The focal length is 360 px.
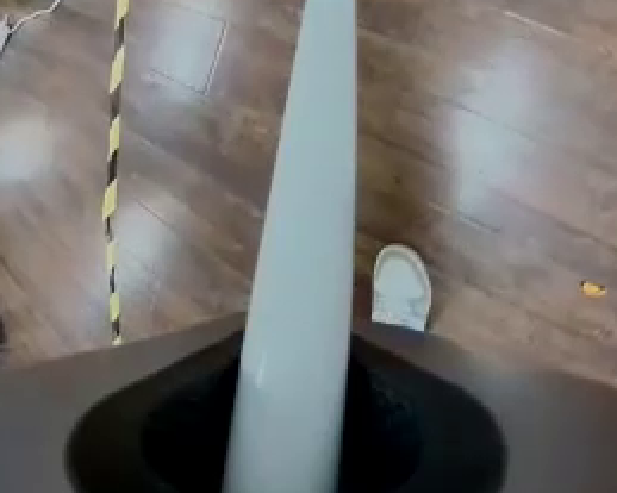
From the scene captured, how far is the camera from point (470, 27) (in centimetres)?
46.6

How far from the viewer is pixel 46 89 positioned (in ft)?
3.014

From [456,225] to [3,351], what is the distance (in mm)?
2477

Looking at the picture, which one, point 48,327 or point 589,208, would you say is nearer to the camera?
point 589,208

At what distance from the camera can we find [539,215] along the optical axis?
54.2cm

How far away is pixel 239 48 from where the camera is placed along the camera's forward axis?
2.054ft

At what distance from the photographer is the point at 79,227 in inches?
40.84

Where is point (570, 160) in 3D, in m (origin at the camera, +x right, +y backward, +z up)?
(0.419, -0.491, 0.111)

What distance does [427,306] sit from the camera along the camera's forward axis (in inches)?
26.57

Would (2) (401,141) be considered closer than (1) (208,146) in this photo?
Yes

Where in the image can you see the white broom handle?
(303, 198)

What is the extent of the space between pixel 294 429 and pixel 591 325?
27.97 inches

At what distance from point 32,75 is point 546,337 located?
158.2cm

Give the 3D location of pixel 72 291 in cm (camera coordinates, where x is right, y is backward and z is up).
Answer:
(-82.4, -118.1, -20.2)

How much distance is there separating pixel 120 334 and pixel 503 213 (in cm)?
113.6

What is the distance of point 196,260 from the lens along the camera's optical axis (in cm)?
86.5

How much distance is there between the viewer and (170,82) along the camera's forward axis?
0.717m

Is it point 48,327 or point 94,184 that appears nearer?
point 94,184
